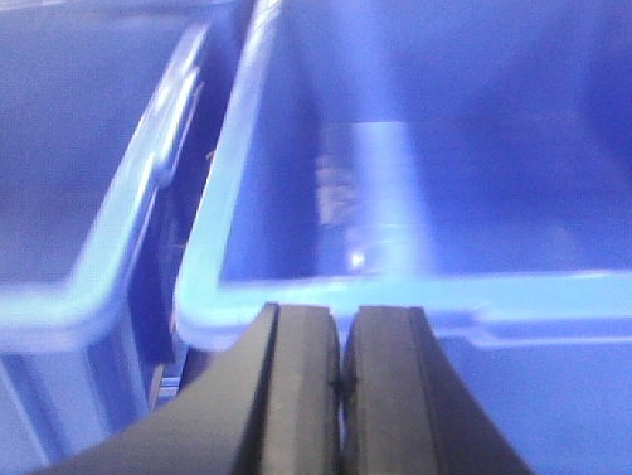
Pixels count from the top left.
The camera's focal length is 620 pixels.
Question: The spot at pixel column 518, row 263 closer than 1000 millimeters to the lens? Write 1 for yes and 0 for no.
Answer: 1

Question: Checking: how far is the spot at pixel column 223, row 13 from my camera right now? Tell me briefly.
Answer: Estimated at 529 millimeters.

Question: For this photo, is the spot at pixel column 147, row 112 or the spot at pixel column 422, row 143 closer to the camera? Tell me briefly.
Answer: Closer: the spot at pixel column 147, row 112

Question: I'm wondering how far the spot at pixel column 518, row 263 is from the spot at pixel column 366, row 115. Tell me briefly.
Answer: About 262 millimeters apart.

Question: Find the real distance, not the image one, between the spot at pixel column 520, row 42 and the spot at pixel column 223, row 13. Tell me briefly.
Answer: 309 millimeters or so.

Question: does the camera sit more than 270 millimeters from the spot at pixel column 520, row 42
Write 1 for yes and 0 for no.
Answer: 1

Question: closest to cam between the spot at pixel column 366, row 115 and the spot at pixel column 601, row 344? Tell me briefly.
Answer: The spot at pixel column 601, row 344 is nearer the lens.

